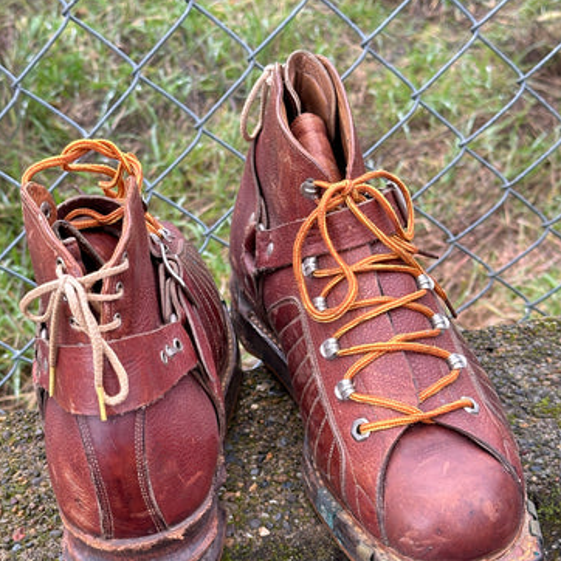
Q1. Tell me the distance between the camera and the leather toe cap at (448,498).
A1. about 560 millimetres

